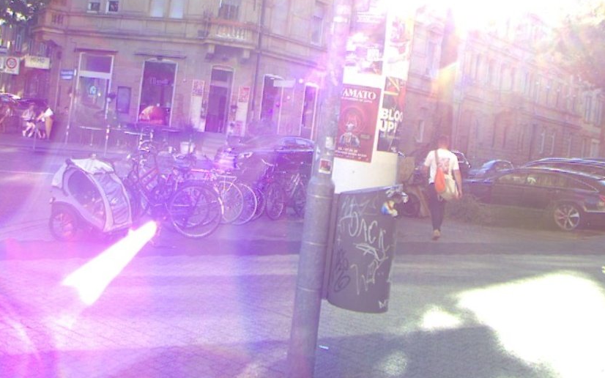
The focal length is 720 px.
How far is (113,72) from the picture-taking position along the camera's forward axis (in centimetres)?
3196

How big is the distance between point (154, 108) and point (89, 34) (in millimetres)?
4758

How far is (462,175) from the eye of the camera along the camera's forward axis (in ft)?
41.8

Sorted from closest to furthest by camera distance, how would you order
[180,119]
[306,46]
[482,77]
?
[180,119], [306,46], [482,77]

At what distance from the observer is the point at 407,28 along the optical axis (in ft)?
40.0

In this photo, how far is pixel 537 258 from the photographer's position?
11394mm

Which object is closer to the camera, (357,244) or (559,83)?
(357,244)

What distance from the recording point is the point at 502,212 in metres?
17.3

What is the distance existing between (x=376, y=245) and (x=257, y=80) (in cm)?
2805

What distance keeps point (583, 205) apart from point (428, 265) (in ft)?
31.3

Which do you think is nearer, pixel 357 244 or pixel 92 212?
pixel 357 244

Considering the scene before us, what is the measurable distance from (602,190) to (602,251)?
4.40m

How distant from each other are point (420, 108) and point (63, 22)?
21251mm

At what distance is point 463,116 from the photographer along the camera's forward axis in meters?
47.6

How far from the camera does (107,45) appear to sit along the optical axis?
32055 mm

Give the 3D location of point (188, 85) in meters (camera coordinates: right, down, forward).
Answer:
(-4.94, -4.31, 30.71)

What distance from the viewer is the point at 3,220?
371 inches

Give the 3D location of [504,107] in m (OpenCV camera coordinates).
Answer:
(13.82, -5.52, 50.81)

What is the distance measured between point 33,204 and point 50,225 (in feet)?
7.18

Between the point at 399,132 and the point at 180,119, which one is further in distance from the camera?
the point at 180,119

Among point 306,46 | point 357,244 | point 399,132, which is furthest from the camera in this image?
point 306,46

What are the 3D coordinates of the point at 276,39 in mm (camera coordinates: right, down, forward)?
(-1221, -6484, 32286)

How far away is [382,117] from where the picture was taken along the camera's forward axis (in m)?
12.1
